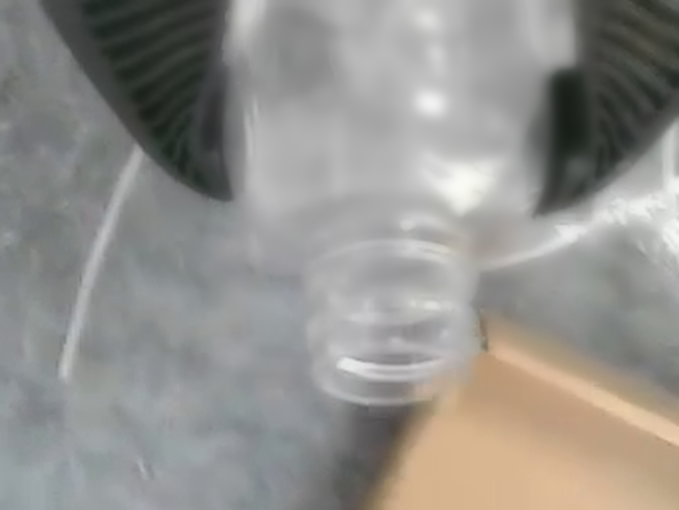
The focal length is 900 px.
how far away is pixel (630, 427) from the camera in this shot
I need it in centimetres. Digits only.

29.0

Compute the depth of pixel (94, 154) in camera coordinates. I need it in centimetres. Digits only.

26.9

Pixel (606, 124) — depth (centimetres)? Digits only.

11.4

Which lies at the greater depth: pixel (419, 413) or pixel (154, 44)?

pixel (419, 413)

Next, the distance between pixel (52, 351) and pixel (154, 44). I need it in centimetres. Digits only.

19.6

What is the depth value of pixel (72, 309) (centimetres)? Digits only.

27.6

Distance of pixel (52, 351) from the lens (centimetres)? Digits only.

27.8

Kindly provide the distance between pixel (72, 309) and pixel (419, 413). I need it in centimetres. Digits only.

11.0

